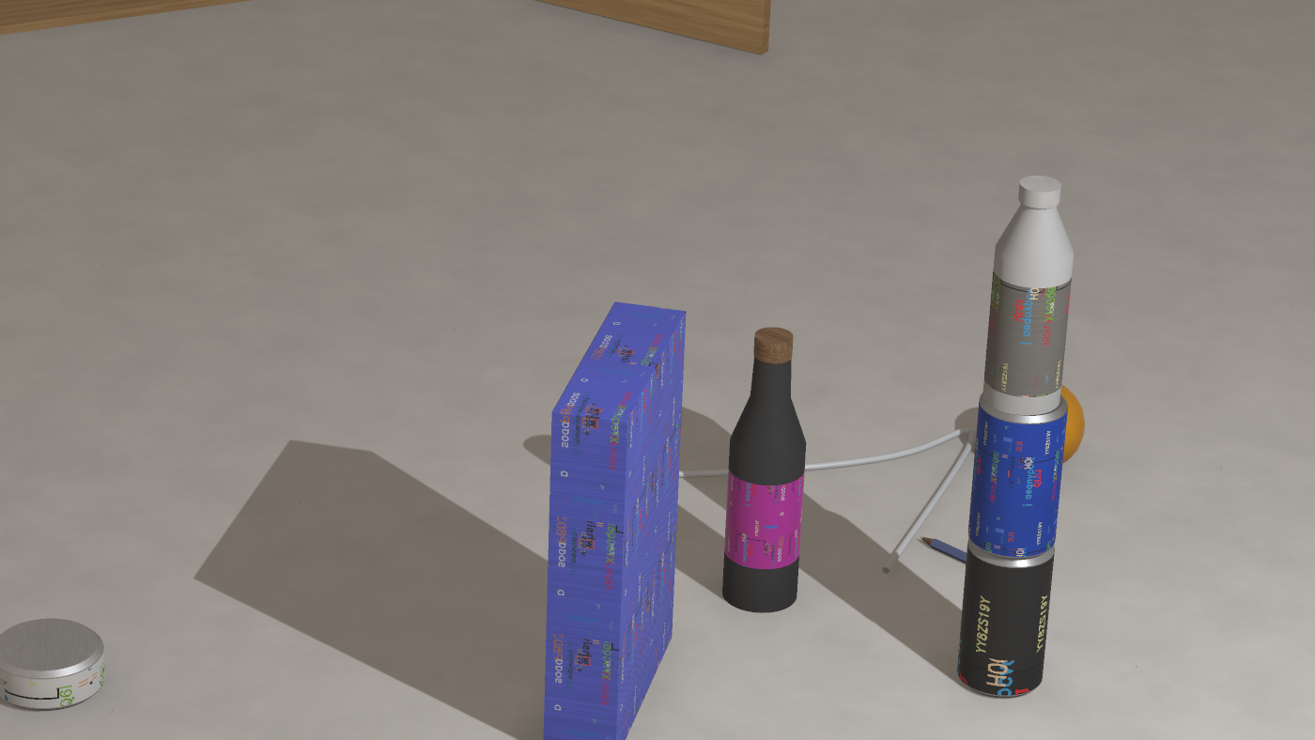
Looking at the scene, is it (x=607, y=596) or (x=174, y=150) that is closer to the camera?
(x=607, y=596)

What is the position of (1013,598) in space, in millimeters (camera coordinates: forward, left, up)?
(2797, -269, -173)

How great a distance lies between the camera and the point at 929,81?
3965 mm

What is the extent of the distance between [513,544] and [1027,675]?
0.46 meters

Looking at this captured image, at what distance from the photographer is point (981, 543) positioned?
2788mm

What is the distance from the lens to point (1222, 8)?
419.3cm

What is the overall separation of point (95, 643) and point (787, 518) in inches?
21.52

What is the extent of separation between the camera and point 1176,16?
4166 millimetres

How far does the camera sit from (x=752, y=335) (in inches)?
133.59

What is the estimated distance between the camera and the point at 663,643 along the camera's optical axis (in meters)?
2.87

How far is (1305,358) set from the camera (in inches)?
133.56

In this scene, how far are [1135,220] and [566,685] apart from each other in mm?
1147

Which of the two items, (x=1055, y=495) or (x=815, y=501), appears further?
(x=815, y=501)

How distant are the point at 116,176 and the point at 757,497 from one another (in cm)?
102.5

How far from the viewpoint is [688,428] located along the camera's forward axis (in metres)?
3.22

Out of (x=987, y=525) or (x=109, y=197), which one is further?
(x=109, y=197)

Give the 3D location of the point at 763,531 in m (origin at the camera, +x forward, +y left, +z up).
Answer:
(2.911, -0.083, -0.127)
